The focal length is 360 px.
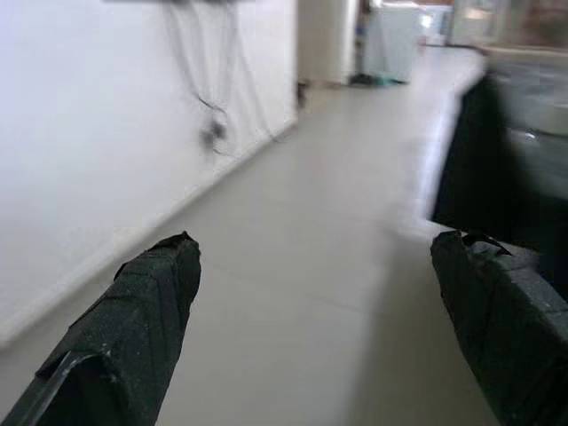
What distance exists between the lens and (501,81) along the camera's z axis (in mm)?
742

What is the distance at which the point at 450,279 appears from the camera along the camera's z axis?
9.4 centimetres

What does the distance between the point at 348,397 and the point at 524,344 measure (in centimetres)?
94.2

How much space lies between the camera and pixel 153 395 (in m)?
0.073

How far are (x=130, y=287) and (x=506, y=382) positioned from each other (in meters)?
0.079

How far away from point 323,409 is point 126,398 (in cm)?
93.3

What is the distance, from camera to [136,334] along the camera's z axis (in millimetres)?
67

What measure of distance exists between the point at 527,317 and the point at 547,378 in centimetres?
1.0

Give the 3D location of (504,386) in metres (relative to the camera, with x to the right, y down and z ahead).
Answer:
(0.045, 0.036, 0.074)

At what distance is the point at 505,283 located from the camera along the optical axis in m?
0.073

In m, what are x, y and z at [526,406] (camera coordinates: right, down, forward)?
(0.045, 0.036, 0.068)

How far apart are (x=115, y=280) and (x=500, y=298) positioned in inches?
3.32

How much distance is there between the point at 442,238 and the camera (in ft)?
0.334

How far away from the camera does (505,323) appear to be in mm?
72

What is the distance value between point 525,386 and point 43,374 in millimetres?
84

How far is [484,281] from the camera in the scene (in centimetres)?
7.8

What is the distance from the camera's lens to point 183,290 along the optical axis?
9.0 centimetres

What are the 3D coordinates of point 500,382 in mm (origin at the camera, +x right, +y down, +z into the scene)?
(45, 36, 76)
